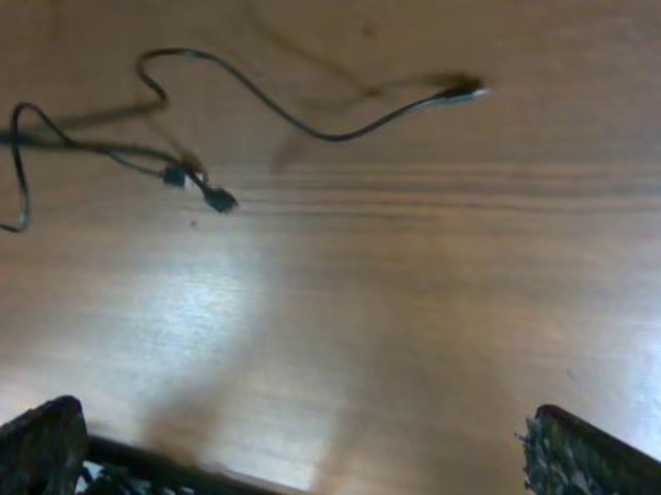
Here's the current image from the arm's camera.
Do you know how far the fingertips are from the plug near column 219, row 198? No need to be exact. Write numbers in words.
Twenty-nine centimetres
